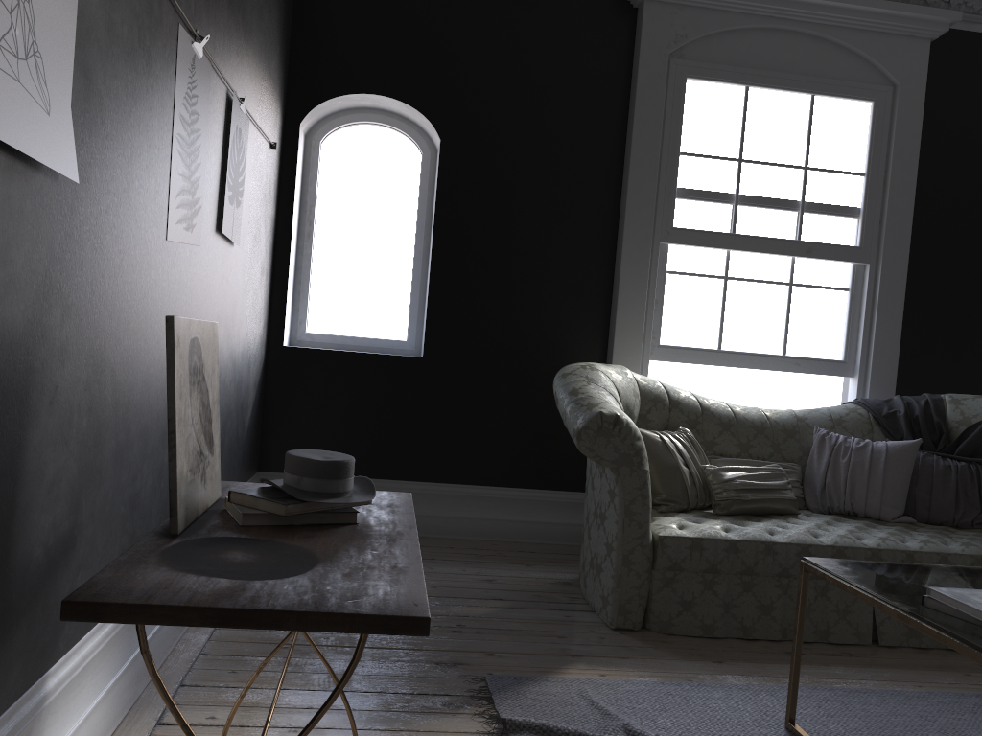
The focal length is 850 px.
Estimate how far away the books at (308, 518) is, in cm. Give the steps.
Edge pixels: (228, 512), (357, 520)
True span ≈ 30.5 cm
Span in pixels = √((357 − 228)² + (520 − 512)²) = 129 px
Distance from the camera = focal length × true span / span in pixels = 850 × 30.5 / 129 = 201.0 cm
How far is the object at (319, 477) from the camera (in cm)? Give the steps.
Edge pixels: (262, 480), (375, 492)
True span ≈ 27.0 cm
Span in pixels = √((375 − 262)² + (492 − 480)²) = 114 px
Distance from the camera = focal length × true span / span in pixels = 850 × 27.0 / 114 = 201.3 cm
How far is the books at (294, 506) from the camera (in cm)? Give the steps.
Edge pixels: (229, 489), (367, 504)
True span ≈ 32.8 cm
Span in pixels = √((367 − 229)² + (504 − 489)²) = 139 px
Distance from the camera = focal length × true span / span in pixels = 850 × 32.8 / 139 = 200.6 cm
